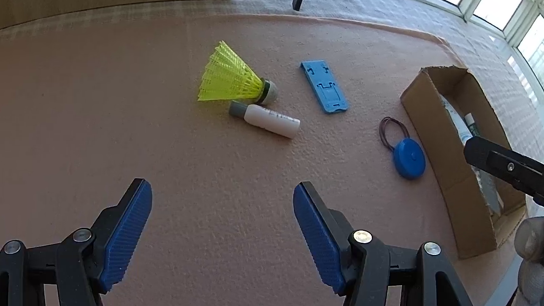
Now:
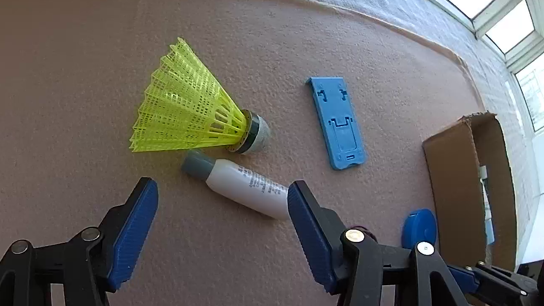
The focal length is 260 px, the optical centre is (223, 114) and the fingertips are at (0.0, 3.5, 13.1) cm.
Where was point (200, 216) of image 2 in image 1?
[242, 139]
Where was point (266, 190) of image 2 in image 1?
[282, 119]
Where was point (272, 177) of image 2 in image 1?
[285, 114]
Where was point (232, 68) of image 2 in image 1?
[251, 62]
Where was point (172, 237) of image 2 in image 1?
[227, 152]
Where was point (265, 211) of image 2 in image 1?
[283, 133]
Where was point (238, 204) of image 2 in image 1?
[265, 130]
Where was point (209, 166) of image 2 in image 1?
[244, 108]
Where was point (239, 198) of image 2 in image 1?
[266, 126]
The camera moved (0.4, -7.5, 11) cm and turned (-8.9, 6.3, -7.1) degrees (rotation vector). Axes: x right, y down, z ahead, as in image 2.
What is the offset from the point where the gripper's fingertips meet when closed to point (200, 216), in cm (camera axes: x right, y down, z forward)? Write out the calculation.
In image 1: (242, 139)
Lens distortion: small
With the camera's turn undone = (242, 139) rotated by (8.9, -6.3, 7.1) degrees = (213, 99)
Disparity in y = 99 − 216 = -117 px
Pixels from centre = 99 − 114 = -15 px
Depth = (focal length × move down − pixels from centre × move ahead) ÷ disparity = (260 × (-7.5) − (-15) × 11) ÷ (-117) = (-1950 − (-165)) ÷ (-117) = -1785 ÷ (-117) = 15.3 cm
Right of the camera ≈ -1.4 cm
Down from the camera ≈ 6.3 cm
Offset = (right, down, depth) − fingertips = (-1.4, 6.3, 15.3) − (0.0, 3.5, 13.1) = (-1.4, 2.8, 2.2) cm
Between the fingers? no
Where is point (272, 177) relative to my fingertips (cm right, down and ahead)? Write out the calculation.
In image 1: (285, 114)
Lens distortion: small
With the camera's turn undone = (285, 114) rotated by (8.9, -6.3, 7.1) degrees = (258, 80)
Disparity in y = 80 − 177 = -97 px
Pixels from centre = 80 − 114 = -34 px
Depth = (focal length × move down − pixels from centre × move ahead) ÷ disparity = (260 × (-7.5) − (-34) × 11) ÷ (-97) = (-1950 − (-374)) ÷ (-97) = -1576 ÷ (-97) = 16.2 cm
Right of the camera = (x − centre x) × depth ÷ focal length = (272 − 223) × 16.2 ÷ 260 = 3.1 cm
Down from the camera = (y − centre y) × depth ÷ focal length = (177 − 114) × 16.2 ÷ 260 = 3.9 cm
Offset = (right, down, depth) − fingertips = (3.1, 3.9, 16.2) − (0.0, 3.5, 13.1) = (3.1, 0.4, 3.1) cm
Between the fingers? no
